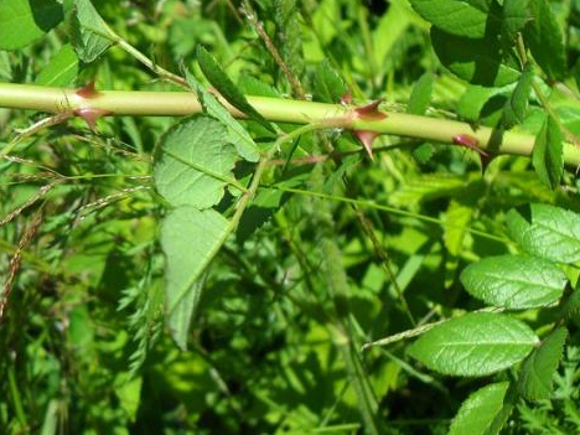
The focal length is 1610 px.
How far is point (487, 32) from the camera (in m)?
0.41
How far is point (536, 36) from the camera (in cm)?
42.0
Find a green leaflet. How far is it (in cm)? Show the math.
Location: (188, 262)
Opposite edges: (175, 341), (198, 210)
Size in pixels = √((198 - 175)² + (341 - 210)²) = 133 px
Actual size ≈ 2.7 cm
Depth = focal length × actual size / size in pixels = 1610 × 2.7 / 133 = 32.7 cm
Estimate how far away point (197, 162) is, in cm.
34.9
